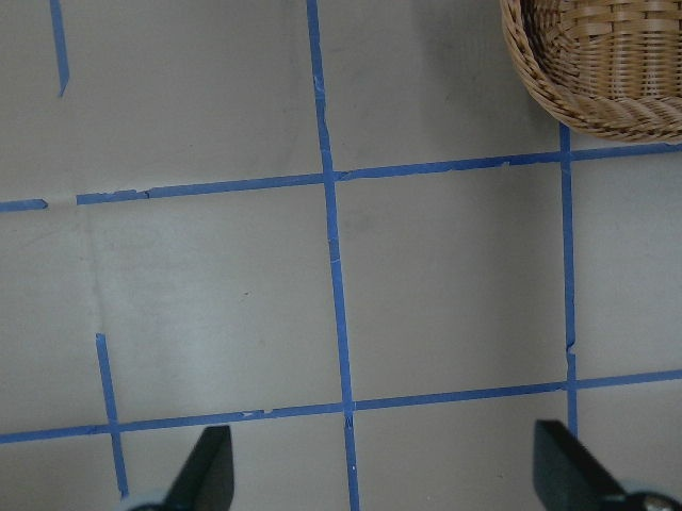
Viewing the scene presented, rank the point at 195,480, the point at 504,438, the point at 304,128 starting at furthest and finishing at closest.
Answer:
1. the point at 504,438
2. the point at 304,128
3. the point at 195,480

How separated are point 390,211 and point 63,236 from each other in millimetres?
326

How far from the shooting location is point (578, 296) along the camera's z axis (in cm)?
50.9

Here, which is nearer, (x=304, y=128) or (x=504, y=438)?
(x=304, y=128)

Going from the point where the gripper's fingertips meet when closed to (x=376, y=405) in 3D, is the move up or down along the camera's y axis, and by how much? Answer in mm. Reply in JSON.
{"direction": "down", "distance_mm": 99}

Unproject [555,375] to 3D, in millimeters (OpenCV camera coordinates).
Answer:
(223, 126, 519)

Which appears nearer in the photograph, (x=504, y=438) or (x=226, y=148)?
(x=226, y=148)

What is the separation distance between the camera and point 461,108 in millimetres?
483

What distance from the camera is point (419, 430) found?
1.718ft

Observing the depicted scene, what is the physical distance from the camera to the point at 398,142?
48.6 centimetres

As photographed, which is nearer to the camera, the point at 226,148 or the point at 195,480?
the point at 195,480

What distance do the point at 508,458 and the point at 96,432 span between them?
436 millimetres

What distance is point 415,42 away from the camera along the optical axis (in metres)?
0.475

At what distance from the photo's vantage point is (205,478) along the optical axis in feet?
0.387

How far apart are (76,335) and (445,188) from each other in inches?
15.84

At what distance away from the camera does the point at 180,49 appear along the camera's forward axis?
1.546 feet

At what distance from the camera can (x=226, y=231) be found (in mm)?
493

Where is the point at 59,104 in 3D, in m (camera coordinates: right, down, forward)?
(-0.274, -0.145, 0.476)

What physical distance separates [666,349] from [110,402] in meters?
0.584

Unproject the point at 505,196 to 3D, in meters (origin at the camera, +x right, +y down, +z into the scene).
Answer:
(0.162, -0.059, 0.495)

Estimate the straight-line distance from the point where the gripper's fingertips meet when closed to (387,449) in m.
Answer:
0.396

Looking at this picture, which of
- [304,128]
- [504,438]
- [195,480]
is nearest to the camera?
[195,480]

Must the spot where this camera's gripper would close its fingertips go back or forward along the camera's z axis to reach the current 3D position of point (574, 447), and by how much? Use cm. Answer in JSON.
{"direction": "back", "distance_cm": 3.4}

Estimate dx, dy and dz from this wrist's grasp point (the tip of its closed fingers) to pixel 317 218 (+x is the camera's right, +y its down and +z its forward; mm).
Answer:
(-38, -94, 333)

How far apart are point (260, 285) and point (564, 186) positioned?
1.050ft

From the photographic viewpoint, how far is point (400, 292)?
19.87 inches

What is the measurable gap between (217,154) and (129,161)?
86 millimetres
